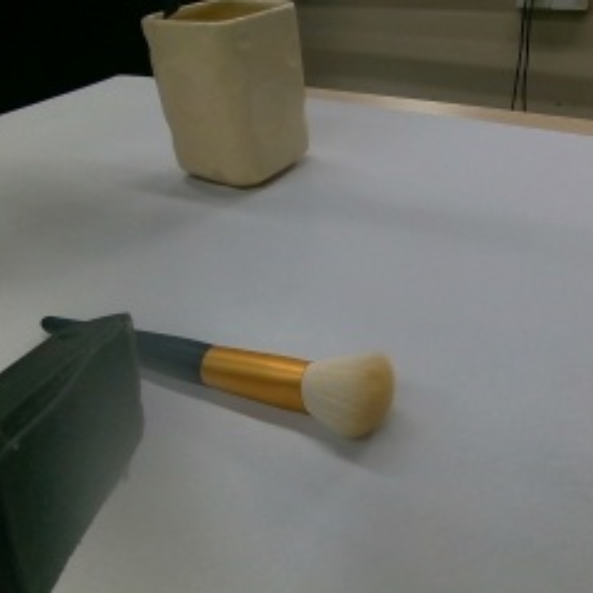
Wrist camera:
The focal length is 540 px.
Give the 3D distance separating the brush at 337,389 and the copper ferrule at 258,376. roughly 3.6 centimeters
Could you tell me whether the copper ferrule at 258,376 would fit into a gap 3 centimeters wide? Yes.
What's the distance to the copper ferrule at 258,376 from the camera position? Around 20.4 centimeters.
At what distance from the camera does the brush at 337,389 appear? Roughly 18.5 centimeters from the viewpoint.
